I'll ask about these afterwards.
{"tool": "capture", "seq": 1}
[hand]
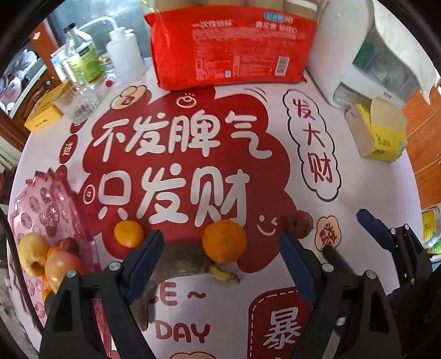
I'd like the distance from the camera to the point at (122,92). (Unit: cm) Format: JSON {"estimate_cm": 26.6}
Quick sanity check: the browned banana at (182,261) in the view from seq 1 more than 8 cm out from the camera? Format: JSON {"estimate": true}
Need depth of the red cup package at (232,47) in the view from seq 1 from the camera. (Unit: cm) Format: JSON {"estimate_cm": 19.0}
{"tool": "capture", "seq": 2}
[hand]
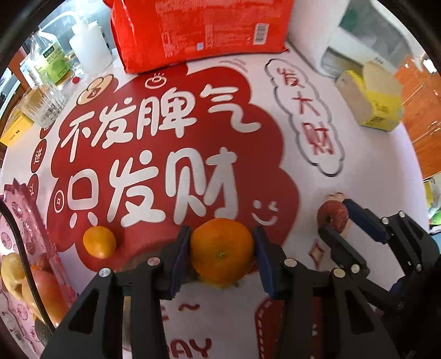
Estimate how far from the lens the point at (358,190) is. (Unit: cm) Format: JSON {"estimate_cm": 17.0}
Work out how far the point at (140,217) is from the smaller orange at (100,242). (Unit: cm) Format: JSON {"estimate_cm": 4.8}
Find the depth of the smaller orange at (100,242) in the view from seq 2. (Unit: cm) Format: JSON {"estimate_cm": 11.9}
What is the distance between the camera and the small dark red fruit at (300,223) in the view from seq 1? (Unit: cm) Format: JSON {"estimate_cm": 17.2}
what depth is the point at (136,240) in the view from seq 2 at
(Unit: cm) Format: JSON {"estimate_cm": 14.5}
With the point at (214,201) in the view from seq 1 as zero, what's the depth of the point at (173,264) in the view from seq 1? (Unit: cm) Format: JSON {"estimate_cm": -5.0}
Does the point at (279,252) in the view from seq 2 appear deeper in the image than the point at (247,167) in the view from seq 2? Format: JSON {"estimate": false}
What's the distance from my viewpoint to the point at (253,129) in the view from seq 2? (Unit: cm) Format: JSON {"estimate_cm": 18.2}
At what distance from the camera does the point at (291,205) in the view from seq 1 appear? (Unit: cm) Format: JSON {"estimate_cm": 20.4}
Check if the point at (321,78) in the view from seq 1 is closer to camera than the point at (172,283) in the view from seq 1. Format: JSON {"estimate": false}
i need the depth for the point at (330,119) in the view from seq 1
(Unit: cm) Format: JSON {"estimate_cm": 25.6}
